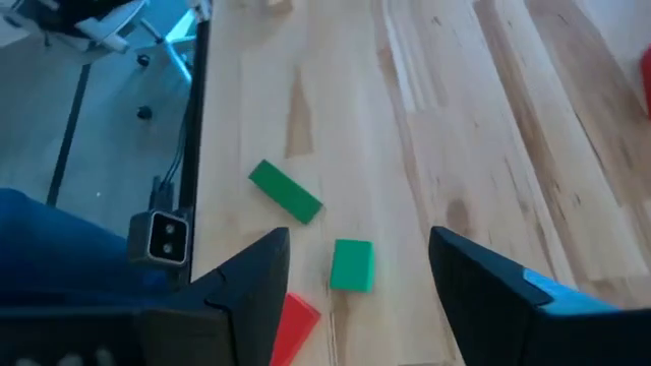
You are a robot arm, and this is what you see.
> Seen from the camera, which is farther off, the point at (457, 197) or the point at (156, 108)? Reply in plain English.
The point at (156, 108) is further.
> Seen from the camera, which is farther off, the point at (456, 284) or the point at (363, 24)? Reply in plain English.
The point at (363, 24) is further.
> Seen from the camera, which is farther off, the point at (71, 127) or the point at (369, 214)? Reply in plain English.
The point at (71, 127) is further.
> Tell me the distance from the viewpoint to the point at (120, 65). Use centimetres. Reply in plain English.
The point at (120, 65) sits about 195.6 cm away.
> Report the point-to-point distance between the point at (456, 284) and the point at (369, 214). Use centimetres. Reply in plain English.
20.1 cm
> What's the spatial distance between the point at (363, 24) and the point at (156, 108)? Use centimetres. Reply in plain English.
The distance is about 166.9 cm.
